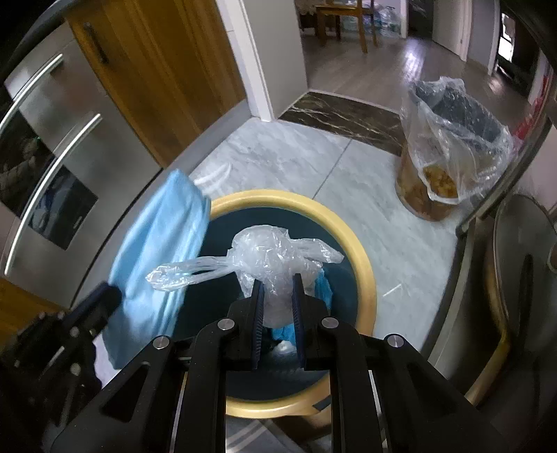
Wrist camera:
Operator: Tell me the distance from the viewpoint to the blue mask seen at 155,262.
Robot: 0.131 m
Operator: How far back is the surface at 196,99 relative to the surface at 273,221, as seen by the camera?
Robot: 0.277 m
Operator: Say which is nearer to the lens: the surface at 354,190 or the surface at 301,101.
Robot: The surface at 354,190
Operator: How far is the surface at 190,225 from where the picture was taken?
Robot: 0.151 m
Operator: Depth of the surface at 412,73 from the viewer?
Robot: 0.918 m
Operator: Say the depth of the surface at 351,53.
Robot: 1.121 m
